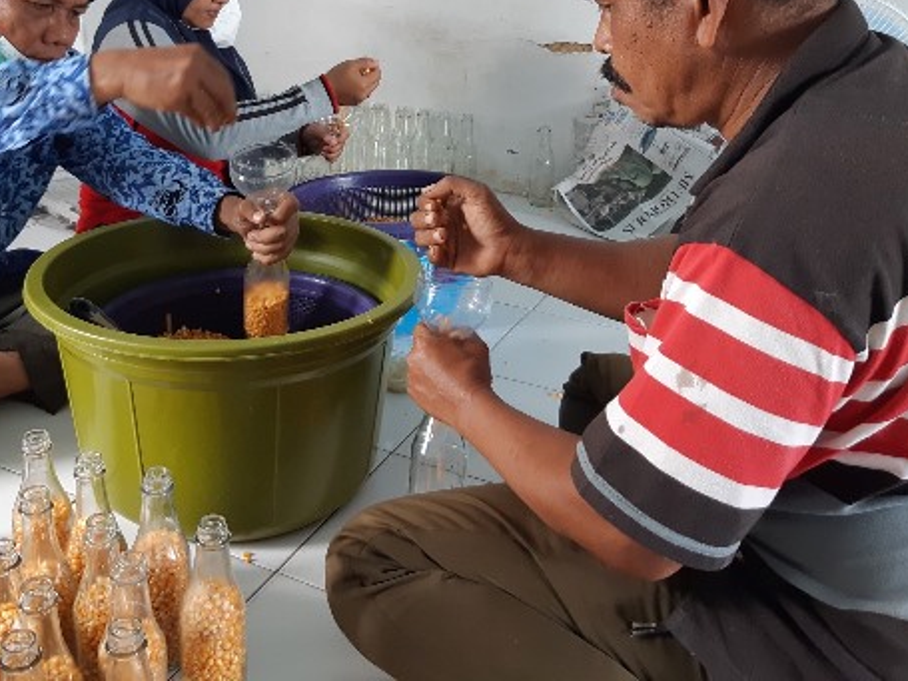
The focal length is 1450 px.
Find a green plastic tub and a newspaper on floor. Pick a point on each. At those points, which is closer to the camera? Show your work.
Green plastic tub: pixel (228, 392), depth ≈ 188.9 cm
Newspaper on floor: pixel (635, 174), depth ≈ 323.8 cm
Compare the depths: 188.9 < 323.8
Closer: green plastic tub
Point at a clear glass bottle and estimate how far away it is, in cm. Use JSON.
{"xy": [162, 554], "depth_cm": 174.0}
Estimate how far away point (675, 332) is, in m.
1.35
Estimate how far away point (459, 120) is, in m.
3.54
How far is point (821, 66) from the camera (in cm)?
138.4
